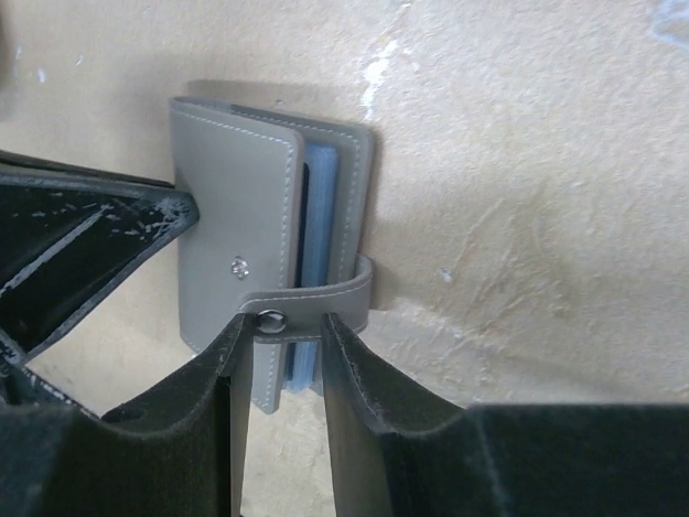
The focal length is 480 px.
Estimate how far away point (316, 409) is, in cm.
20.5
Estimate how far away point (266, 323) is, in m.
0.15
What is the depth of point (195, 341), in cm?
21.4
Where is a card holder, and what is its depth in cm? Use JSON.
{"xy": [238, 143], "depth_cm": 15.2}
